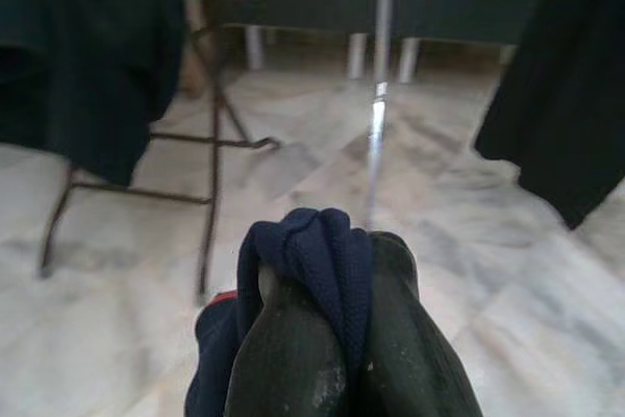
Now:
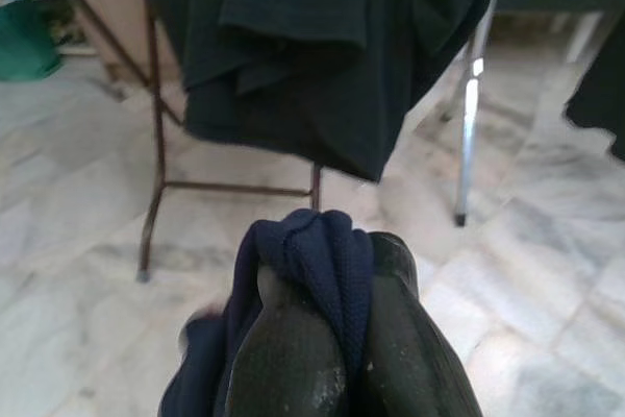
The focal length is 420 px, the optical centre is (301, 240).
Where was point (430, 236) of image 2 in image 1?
hidden
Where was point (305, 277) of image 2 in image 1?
on the gripper
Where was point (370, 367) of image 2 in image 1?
on the gripper
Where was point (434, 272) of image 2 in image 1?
hidden
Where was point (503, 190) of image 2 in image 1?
[416, 211]
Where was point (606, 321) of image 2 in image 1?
[485, 345]
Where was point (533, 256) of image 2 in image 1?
[429, 278]
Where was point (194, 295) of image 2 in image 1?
[89, 294]
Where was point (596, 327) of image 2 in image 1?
[474, 351]
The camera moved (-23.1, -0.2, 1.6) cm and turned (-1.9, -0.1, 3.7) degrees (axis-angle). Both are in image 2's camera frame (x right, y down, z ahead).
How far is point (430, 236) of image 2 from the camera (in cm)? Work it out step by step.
Match in image 1: hidden, so can't triangulate
Depth: about 101.1 cm
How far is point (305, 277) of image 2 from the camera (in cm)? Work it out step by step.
Match in image 1: it moves with the camera, so can't triangulate
Depth: about 6.6 cm
